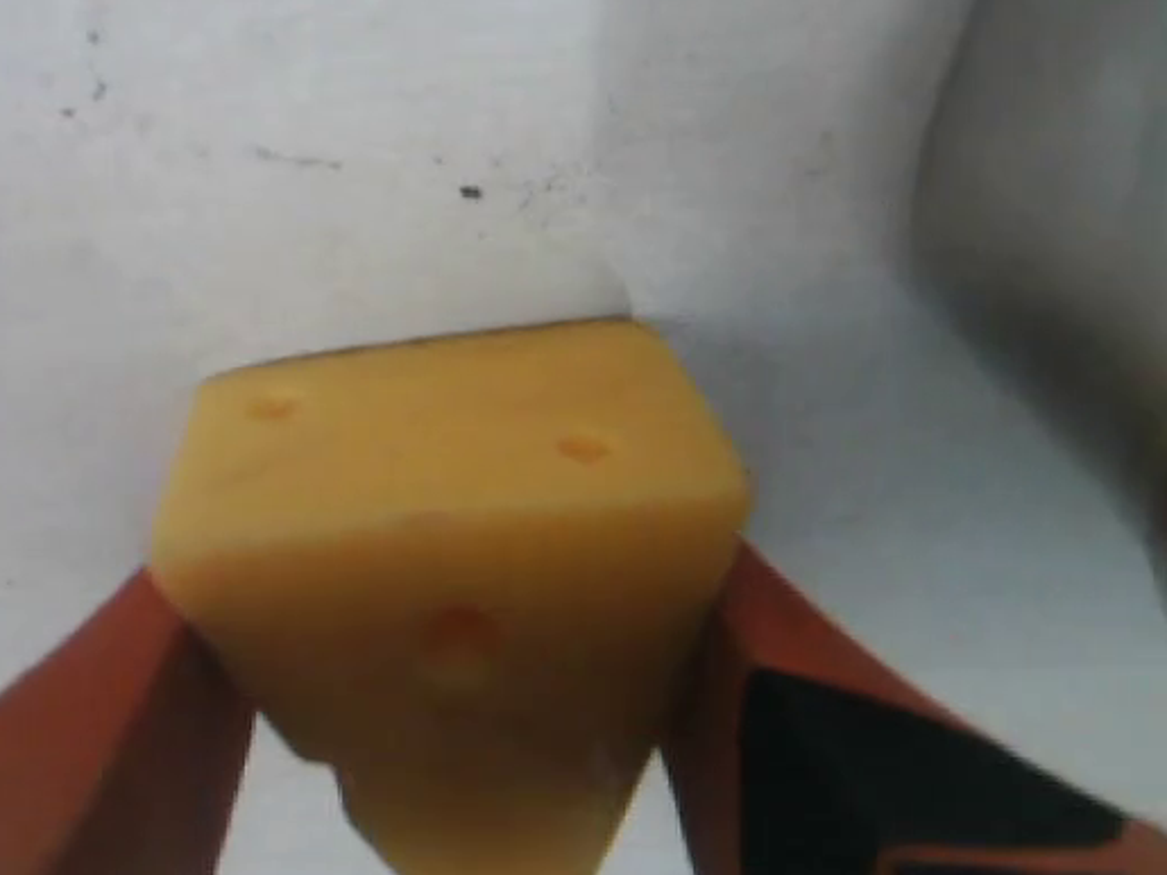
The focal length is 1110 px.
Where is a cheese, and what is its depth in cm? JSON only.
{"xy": [443, 508], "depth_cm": 8.7}
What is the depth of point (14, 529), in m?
0.12
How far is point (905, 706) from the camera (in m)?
0.08
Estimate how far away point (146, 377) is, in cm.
11.6
